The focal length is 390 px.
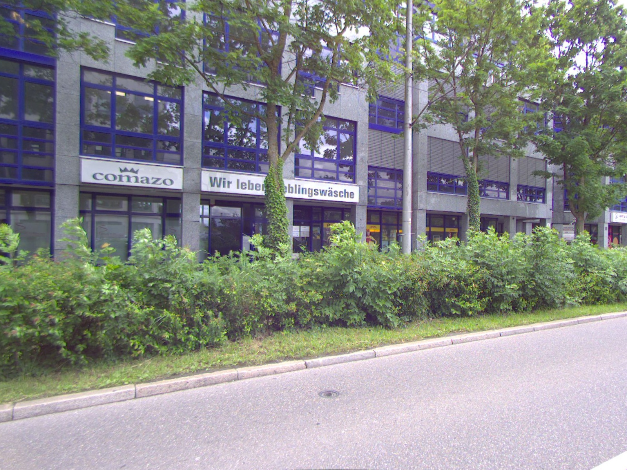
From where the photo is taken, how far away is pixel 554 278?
8.33 metres

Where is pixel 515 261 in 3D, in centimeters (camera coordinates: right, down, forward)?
(427, 53, 788)

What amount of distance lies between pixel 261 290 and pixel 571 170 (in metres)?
18.8

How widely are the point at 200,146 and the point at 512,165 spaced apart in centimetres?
1842

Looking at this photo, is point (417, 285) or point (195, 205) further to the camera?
point (195, 205)

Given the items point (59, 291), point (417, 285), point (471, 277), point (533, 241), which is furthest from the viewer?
point (533, 241)

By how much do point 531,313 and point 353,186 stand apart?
10.9 meters

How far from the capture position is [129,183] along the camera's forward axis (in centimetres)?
1349

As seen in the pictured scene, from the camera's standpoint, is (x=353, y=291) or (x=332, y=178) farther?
(x=332, y=178)

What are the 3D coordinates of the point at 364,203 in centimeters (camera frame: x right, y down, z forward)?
(250, -149, 1867)

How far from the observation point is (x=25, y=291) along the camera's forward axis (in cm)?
415

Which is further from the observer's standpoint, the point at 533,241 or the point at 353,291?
the point at 533,241

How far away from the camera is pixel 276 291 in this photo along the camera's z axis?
18.5 ft

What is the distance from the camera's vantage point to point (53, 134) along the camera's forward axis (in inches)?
493

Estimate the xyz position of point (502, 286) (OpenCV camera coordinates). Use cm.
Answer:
(374, 98, 739)

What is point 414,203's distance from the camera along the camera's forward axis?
19.5 m

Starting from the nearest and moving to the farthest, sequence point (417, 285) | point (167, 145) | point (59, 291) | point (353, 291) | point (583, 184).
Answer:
point (59, 291)
point (353, 291)
point (417, 285)
point (167, 145)
point (583, 184)

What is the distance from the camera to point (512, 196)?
2306cm

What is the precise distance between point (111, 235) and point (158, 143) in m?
4.27

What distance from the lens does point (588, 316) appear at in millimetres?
7794

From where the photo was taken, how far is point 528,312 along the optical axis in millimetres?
7731

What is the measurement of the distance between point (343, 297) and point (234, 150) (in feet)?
35.0

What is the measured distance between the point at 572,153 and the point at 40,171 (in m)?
21.0
